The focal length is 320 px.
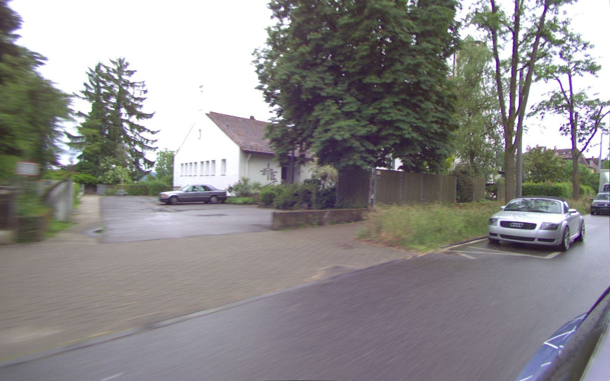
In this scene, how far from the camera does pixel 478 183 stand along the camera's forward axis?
20720mm

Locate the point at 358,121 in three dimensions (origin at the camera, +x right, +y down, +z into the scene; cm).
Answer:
(218, -240, 1198)

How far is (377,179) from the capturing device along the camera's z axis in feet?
44.9

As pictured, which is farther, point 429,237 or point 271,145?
point 271,145

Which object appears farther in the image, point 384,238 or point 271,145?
point 271,145

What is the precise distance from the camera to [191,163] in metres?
32.6

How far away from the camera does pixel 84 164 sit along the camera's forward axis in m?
39.9

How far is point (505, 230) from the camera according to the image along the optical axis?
27.2 feet

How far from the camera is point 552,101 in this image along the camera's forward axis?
85.9 feet

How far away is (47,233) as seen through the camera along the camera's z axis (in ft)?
25.2

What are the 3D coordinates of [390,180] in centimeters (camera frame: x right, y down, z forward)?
(407, -27, 1428)

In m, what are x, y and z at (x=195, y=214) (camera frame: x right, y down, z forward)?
(-4.84, 1.23, 14.52)

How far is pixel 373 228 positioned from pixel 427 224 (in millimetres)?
1479

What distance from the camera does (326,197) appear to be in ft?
50.5

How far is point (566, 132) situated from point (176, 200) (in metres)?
31.9

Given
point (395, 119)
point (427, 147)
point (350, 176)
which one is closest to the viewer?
point (395, 119)

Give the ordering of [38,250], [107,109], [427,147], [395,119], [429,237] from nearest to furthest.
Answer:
1. [38,250]
2. [429,237]
3. [395,119]
4. [427,147]
5. [107,109]

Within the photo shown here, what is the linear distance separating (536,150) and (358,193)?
5635cm

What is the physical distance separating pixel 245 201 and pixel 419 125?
1280 cm

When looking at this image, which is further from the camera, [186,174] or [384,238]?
[186,174]

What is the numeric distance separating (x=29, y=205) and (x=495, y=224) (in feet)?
39.3

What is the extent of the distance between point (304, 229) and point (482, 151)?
20609mm

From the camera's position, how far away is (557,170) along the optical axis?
51868 mm
